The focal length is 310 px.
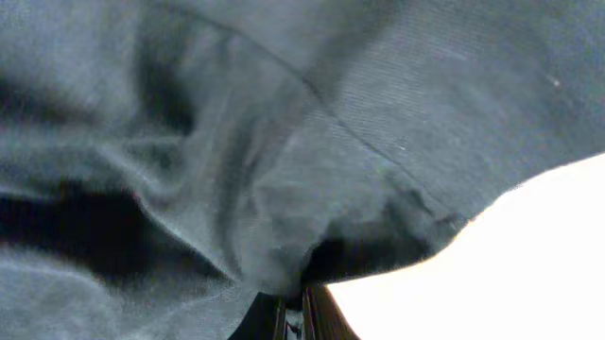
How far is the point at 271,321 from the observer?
6.1 cm

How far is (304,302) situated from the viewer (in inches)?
2.75

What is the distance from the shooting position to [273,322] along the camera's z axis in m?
0.060
